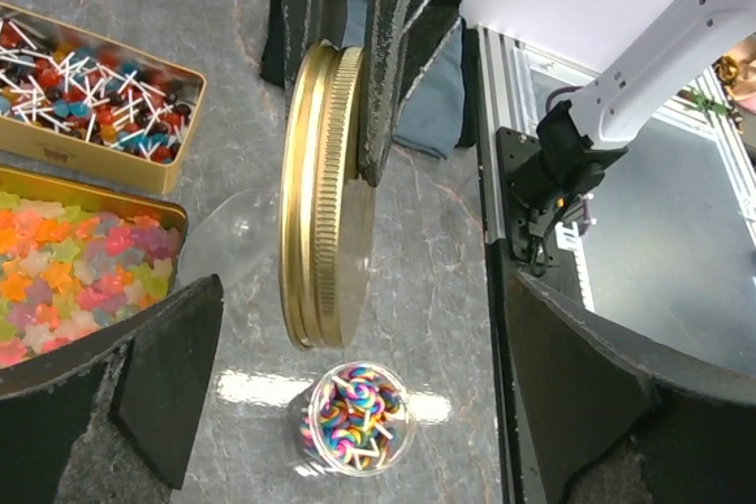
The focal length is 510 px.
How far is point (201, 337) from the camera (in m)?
0.130
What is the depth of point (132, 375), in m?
0.093
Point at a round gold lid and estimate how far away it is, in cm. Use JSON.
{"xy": [327, 206], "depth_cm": 10.4}
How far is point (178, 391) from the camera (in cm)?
11.5
